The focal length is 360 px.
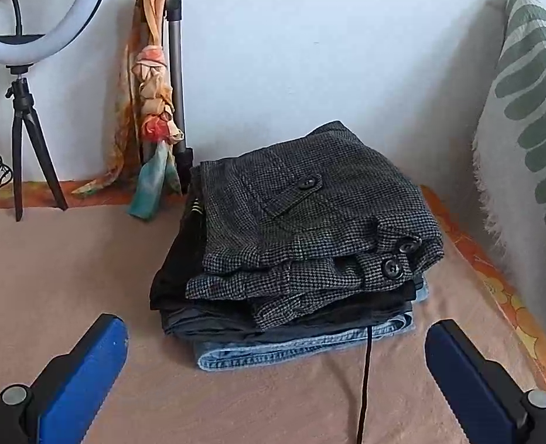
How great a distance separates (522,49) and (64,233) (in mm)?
729

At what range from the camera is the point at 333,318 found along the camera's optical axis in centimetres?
30.1

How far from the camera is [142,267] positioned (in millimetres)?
407

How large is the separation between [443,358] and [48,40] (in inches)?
19.04

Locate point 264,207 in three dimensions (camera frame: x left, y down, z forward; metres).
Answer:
(0.008, -0.013, 0.340)

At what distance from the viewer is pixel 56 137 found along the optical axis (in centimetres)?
51.0

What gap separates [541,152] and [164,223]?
551mm

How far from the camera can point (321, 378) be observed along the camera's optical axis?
304 millimetres

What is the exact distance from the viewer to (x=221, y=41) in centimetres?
46.8

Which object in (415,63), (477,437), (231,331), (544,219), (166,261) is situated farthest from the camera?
(415,63)

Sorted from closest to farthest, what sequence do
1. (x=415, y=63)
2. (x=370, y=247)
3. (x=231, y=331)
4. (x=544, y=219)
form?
1. (x=370, y=247)
2. (x=231, y=331)
3. (x=544, y=219)
4. (x=415, y=63)

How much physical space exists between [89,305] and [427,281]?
1.297 ft

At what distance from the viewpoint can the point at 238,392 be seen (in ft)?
0.941

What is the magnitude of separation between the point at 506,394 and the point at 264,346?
0.254 metres

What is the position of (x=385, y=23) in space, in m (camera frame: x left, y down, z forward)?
(-0.171, -0.301, 0.475)

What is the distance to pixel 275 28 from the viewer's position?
0.467m

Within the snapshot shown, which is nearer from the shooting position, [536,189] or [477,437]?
[477,437]

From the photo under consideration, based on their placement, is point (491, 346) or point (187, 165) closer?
point (491, 346)

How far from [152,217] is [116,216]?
54 mm

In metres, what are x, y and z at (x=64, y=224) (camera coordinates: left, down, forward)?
(0.293, 0.004, 0.454)

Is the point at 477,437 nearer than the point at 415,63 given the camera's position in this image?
Yes

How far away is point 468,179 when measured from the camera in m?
0.655

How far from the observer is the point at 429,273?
434 mm
